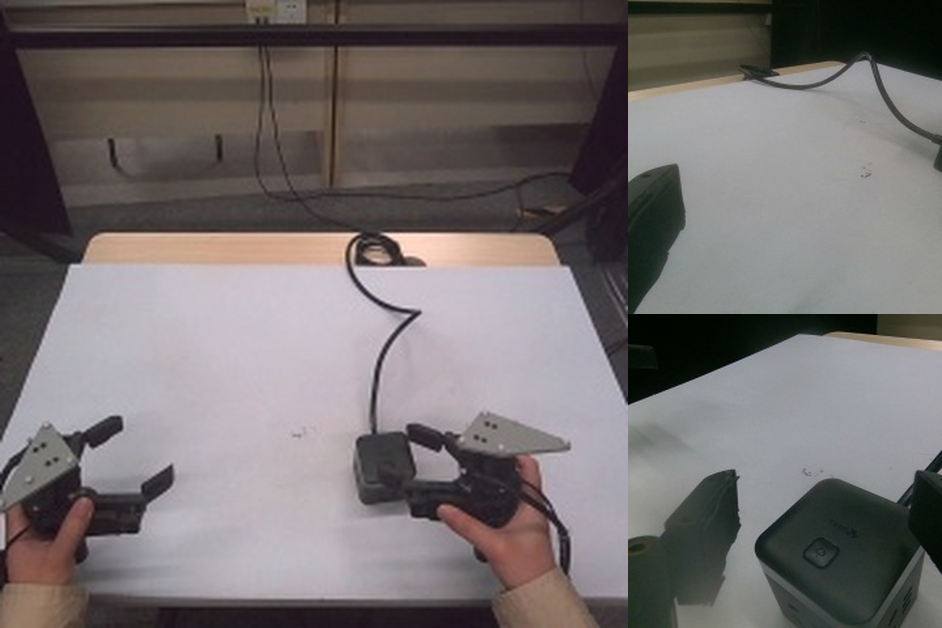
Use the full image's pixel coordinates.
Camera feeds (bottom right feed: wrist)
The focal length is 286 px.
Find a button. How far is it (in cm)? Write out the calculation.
Location: (820, 549)
Opposite edges: (810, 545), (831, 559)
Size in pixels = sqrt((831 - 810)**2 + (559 - 545)**2) = 25 px
Real size ~ 1.0 cm
Depth = focal length * real size / size in pixels = 286 * 1.0 / 25 = 11.4 cm
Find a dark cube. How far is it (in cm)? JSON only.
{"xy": [843, 552], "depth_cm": 11.4}
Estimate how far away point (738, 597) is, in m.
0.170
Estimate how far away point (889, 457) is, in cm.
24.5
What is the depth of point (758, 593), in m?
0.170
